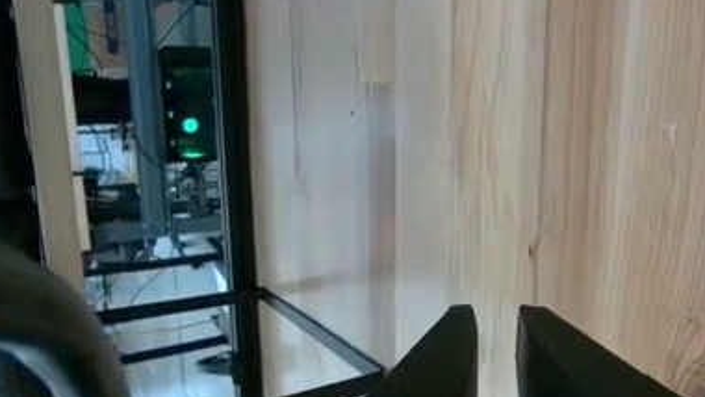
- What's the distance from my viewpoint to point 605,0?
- Point 605,0 sits about 0.174 metres away.
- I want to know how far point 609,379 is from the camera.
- Depth: 0.070 metres.
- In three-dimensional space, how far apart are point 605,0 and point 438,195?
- Just about 0.115 metres.
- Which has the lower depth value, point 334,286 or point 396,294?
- Pretty sure it's point 396,294.
